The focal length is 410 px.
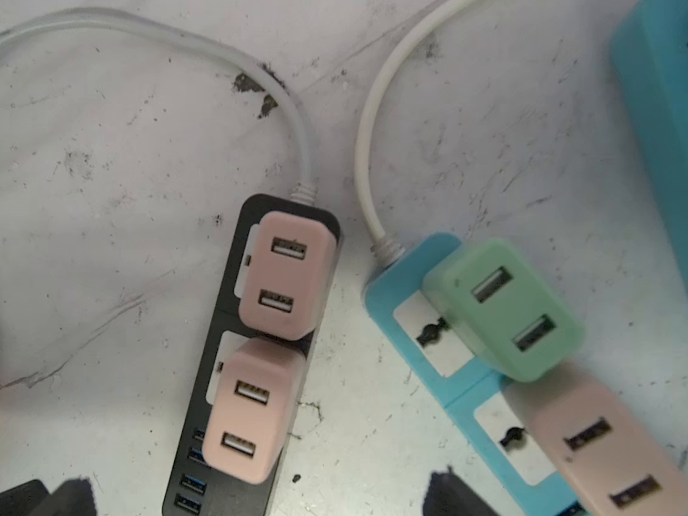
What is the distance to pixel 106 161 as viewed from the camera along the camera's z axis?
0.740ft

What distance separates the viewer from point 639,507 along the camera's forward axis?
140 millimetres

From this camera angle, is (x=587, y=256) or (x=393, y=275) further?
(x=587, y=256)

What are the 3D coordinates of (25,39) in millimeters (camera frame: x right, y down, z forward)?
(-207, -134, 231)

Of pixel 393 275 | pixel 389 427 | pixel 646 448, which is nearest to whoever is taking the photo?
pixel 646 448

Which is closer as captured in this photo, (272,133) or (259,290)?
(259,290)

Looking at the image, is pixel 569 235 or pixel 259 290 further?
pixel 569 235

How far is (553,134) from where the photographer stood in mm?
223

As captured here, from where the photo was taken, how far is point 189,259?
0.727ft

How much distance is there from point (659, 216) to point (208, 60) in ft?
0.768

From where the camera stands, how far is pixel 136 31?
0.225 metres

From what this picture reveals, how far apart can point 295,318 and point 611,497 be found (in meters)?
0.105

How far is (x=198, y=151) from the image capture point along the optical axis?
22.5 cm

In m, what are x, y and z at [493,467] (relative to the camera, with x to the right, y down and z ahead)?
(0.058, 0.080, 0.185)

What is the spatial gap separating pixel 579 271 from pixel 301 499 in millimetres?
170

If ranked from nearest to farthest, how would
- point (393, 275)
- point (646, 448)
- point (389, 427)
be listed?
1. point (646, 448)
2. point (393, 275)
3. point (389, 427)

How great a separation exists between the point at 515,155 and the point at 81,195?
9.44 inches

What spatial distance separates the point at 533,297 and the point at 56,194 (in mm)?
253

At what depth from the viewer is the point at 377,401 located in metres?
0.216

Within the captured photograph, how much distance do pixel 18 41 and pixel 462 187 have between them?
11.24 inches

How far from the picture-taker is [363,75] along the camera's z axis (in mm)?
227

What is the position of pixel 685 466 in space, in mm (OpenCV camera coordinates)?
(143, 85, 214)

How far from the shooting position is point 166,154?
0.225 m
